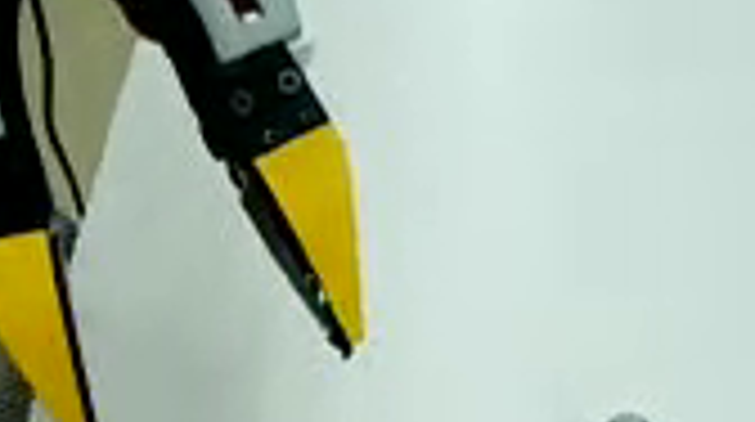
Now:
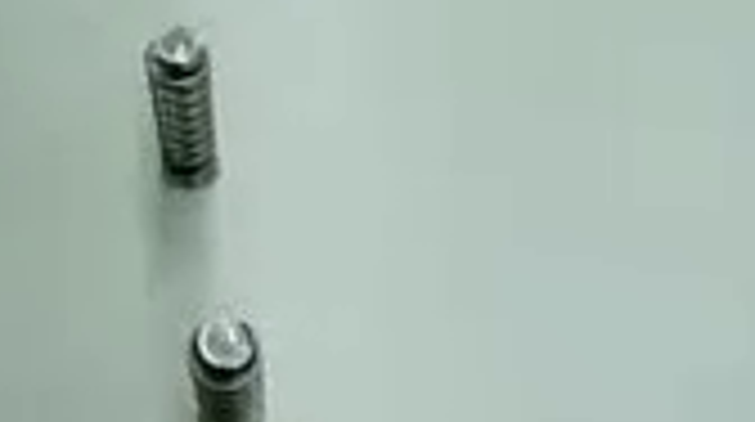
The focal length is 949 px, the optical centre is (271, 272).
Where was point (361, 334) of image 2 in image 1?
out of view
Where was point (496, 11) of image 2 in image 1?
out of view
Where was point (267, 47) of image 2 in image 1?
[628, 398]
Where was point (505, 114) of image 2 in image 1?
out of view
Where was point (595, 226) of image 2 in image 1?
out of view
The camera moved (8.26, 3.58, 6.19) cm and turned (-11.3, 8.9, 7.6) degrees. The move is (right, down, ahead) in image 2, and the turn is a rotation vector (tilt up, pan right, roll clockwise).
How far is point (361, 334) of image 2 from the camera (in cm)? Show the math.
Same point in image 1: out of view, so can't triangulate
Depth by eye ≈ 25.6 cm
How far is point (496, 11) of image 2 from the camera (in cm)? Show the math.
Same point in image 1: out of view, so can't triangulate
Depth by eye ≈ 30.3 cm
